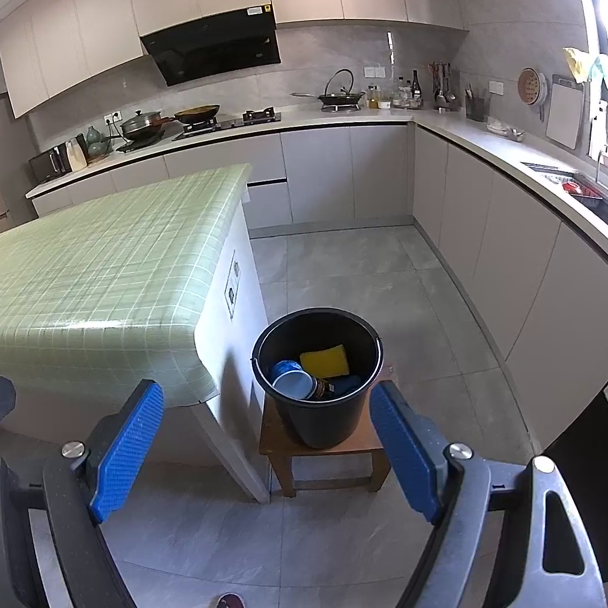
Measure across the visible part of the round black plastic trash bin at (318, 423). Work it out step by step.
Physical size ≈ 24.7 cm
Edges: (287, 428), (337, 309)
Apparent size = √((337 - 287)² + (428 - 309)²) = 129 px
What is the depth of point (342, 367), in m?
0.664
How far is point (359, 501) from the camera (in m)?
0.823
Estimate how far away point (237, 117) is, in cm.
208.9
